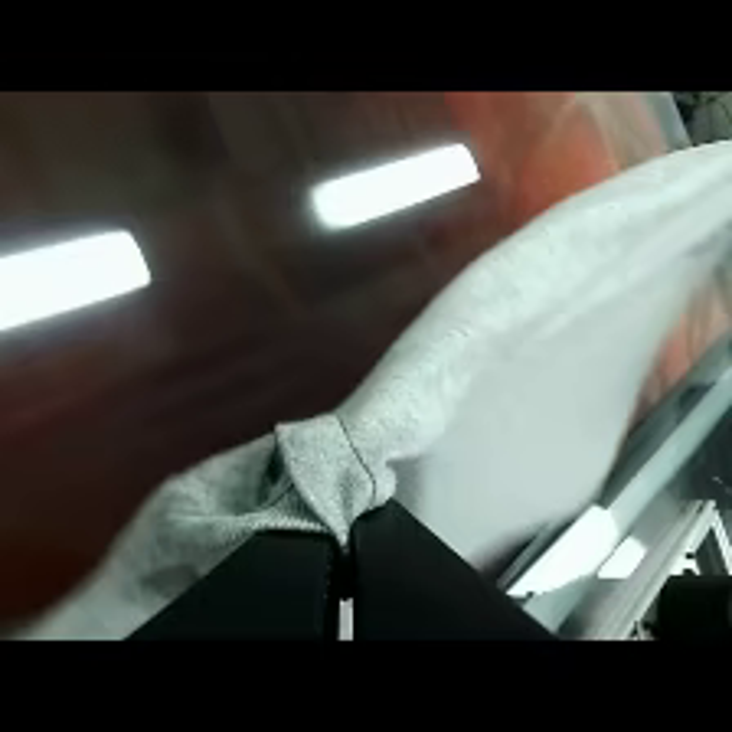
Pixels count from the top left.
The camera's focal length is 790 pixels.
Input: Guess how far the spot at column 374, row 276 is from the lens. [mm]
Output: 620
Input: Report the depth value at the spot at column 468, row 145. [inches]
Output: 29
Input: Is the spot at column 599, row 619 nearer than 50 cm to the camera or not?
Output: No.
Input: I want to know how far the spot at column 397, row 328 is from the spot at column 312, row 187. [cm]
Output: 13
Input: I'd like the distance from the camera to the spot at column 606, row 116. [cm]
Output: 93
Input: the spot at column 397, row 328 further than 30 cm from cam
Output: Yes.
